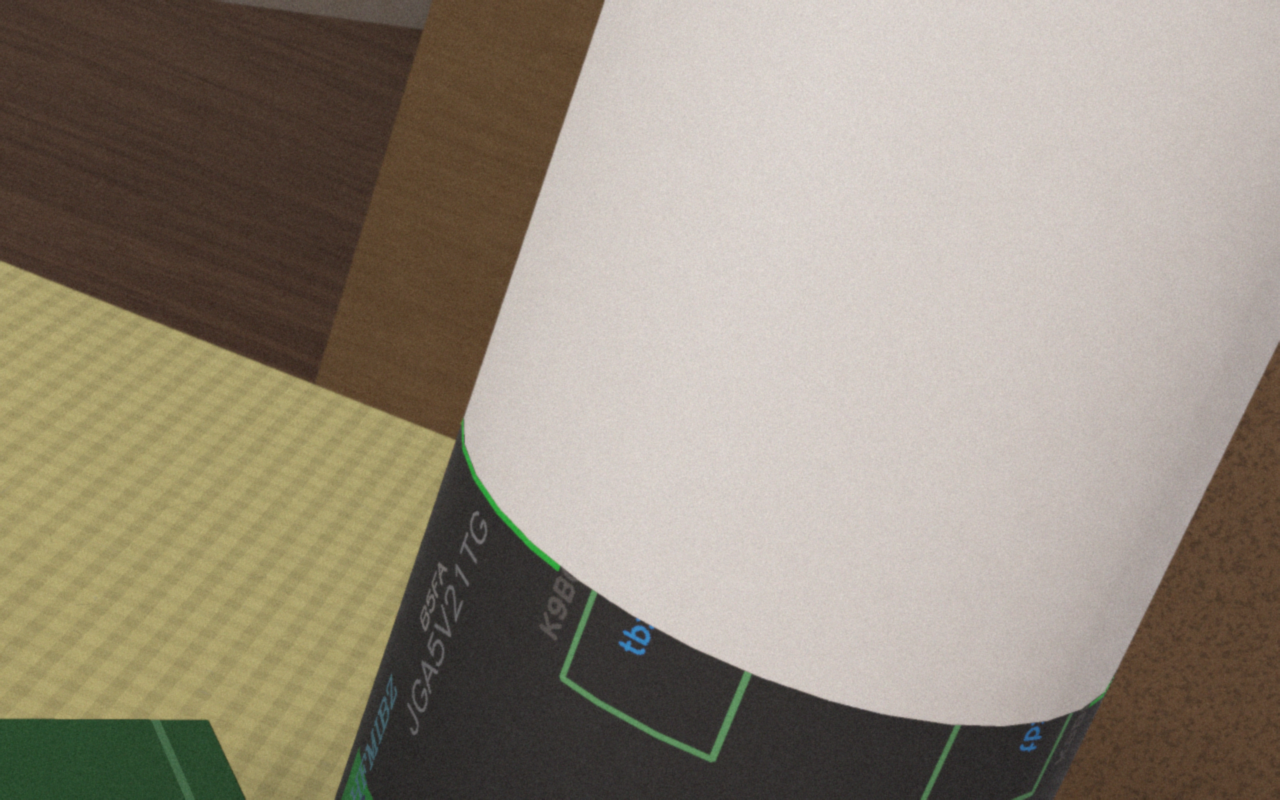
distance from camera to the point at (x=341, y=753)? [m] About 0.465 m from the camera.
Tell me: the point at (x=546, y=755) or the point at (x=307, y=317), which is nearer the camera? The point at (x=546, y=755) is the nearer one.
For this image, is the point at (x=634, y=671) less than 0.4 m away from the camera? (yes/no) yes
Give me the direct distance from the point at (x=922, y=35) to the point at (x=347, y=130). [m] I get 3.215 m.
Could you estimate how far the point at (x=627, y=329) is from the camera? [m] It's 0.225 m away.
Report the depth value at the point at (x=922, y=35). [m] Roughly 0.202 m.
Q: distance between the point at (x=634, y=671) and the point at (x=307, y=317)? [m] My estimate is 2.425 m.
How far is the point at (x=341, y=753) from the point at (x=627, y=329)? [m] 0.263 m or so.
